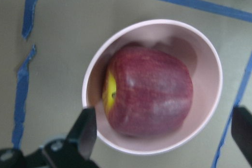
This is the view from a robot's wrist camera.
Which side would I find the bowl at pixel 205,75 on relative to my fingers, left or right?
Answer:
right
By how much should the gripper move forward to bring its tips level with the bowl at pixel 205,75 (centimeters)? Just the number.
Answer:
6.5
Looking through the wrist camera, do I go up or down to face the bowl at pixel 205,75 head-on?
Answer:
up
